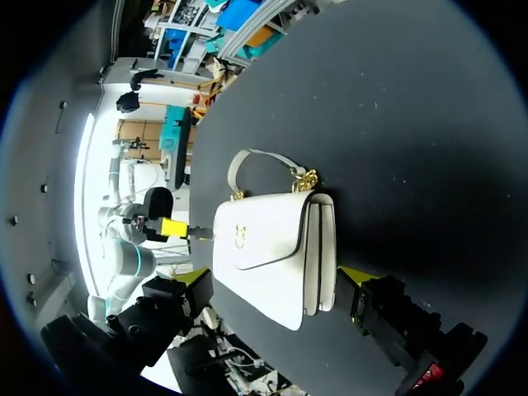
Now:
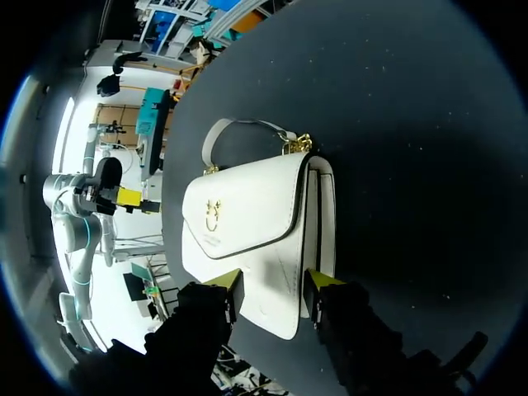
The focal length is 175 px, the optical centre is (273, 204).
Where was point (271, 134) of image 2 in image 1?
[286, 167]
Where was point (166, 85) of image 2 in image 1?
[185, 100]
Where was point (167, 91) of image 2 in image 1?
[188, 109]
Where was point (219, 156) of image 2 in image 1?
[243, 180]
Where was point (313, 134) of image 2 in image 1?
[319, 168]
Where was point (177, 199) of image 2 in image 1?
[206, 216]
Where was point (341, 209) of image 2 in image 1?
[340, 231]
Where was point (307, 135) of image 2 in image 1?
[313, 171]
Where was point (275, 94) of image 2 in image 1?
[287, 127]
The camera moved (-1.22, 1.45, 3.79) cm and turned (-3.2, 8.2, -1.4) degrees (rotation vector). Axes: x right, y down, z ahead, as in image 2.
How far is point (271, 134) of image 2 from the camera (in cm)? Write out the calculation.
In image 1: (286, 167)
Lens distortion: small
With the camera's turn undone = (286, 167) rotated by (3.2, -8.2, 1.4) degrees = (262, 157)
Disparity in y = 157 - 134 = 23 px
Pixels from centre = 157 - 204 = -47 px
Depth = (focal length * move down - pixels from centre * move ahead) / disparity = (175 * 1.45 - (-47) * 3.79) / 23 = (253.75 - (-178.13)) / 23 = 431.88 / 23 = 18.8 cm
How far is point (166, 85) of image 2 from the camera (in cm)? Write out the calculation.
In image 1: (185, 100)
Lens distortion: too large to triangulate
Depth by eye ≈ 231.2 cm
